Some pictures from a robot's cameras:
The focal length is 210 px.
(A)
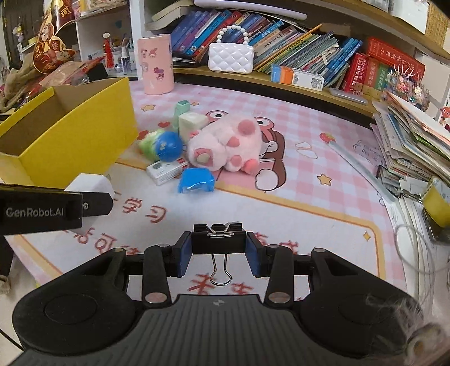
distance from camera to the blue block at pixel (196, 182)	0.27 metres
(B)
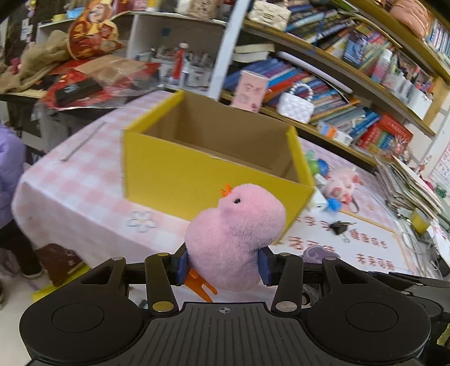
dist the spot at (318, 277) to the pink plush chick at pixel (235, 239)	0.05 metres
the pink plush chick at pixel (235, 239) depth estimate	0.12 metres
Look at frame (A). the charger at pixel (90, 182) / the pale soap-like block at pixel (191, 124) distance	0.19 metres
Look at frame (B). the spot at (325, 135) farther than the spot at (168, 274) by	0.62 metres
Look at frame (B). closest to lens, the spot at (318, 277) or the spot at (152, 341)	the spot at (152, 341)
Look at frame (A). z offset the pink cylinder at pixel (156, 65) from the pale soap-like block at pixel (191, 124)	0.14 metres
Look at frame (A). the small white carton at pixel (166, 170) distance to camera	0.28 metres
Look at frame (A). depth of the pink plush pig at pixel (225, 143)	0.27 metres
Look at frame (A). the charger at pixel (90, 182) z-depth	0.16 metres
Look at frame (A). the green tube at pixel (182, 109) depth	0.32 metres
